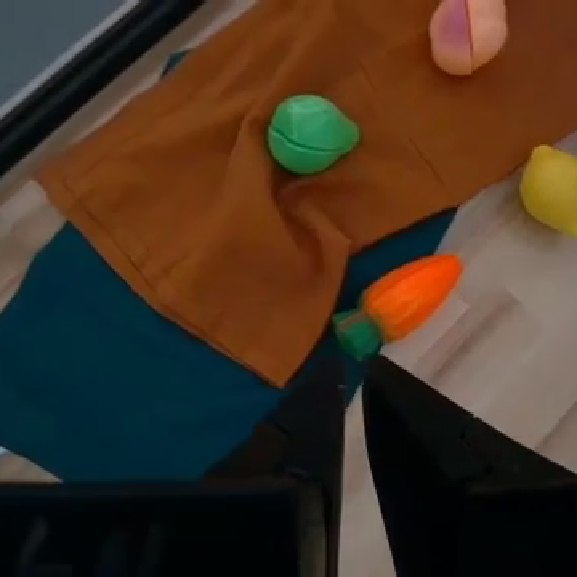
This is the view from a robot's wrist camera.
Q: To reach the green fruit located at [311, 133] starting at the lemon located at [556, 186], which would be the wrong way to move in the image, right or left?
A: Right.
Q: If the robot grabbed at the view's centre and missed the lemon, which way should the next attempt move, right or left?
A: Right.
